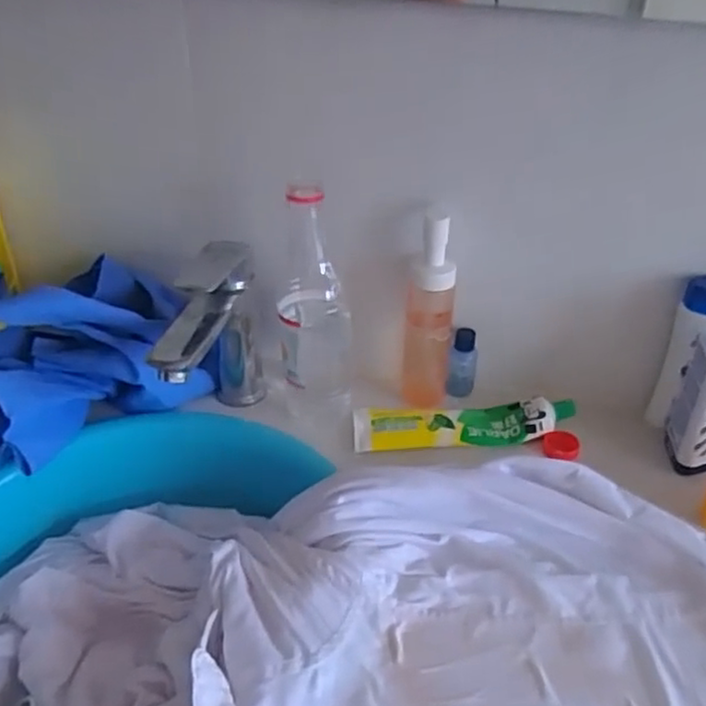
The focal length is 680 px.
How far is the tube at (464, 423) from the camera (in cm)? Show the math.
Opposite edges: (353, 431), (572, 417)
Physical size ≈ 20.7 cm
Apparent size = sqrt((572 - 353)^2 + (431 - 417)^2) = 219 px
Distance = focal length * physical size / apparent size = 680 * 20.7 / 219 = 64.3 cm
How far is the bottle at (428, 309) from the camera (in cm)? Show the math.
Opposite edges: (435, 209), (423, 409)
Physical size ≈ 19.2 cm
Apparent size = sqrt((435 - 423)^2 + (409 - 209)^2) = 200 px
Distance = focal length * physical size / apparent size = 680 * 19.2 / 200 = 65.3 cm
